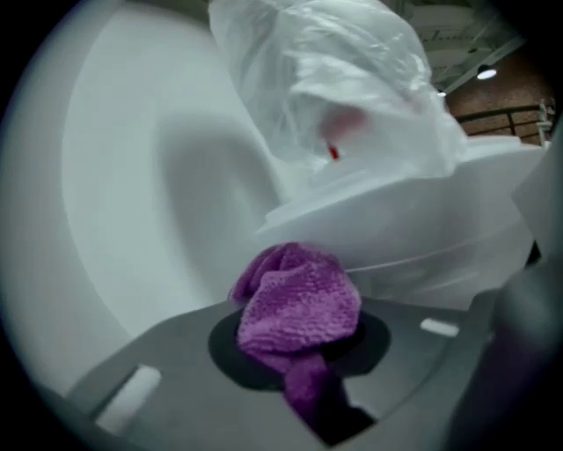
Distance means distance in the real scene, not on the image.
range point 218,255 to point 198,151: 7.7 inches
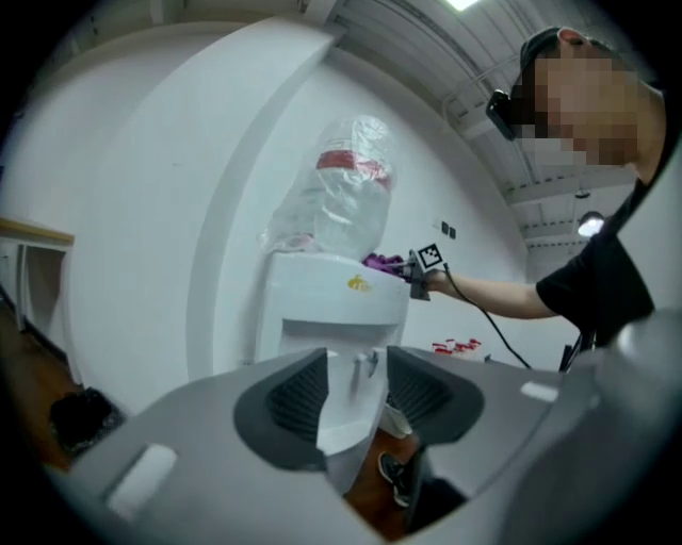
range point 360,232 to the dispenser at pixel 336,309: 6.7 inches
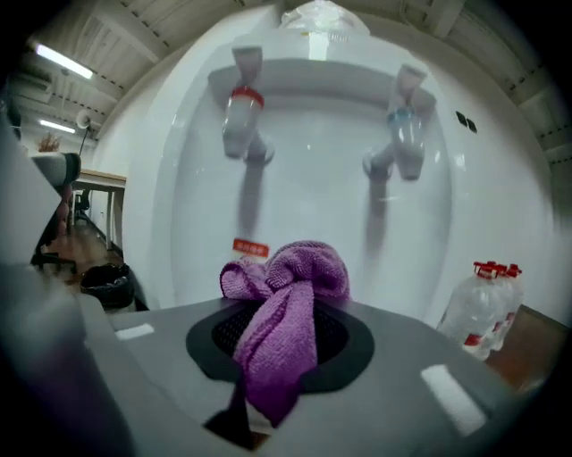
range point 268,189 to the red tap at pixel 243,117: 2.3 inches
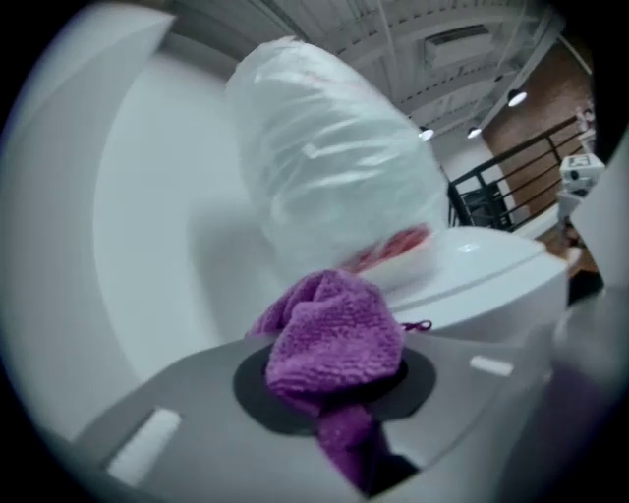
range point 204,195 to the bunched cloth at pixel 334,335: 14.8 inches
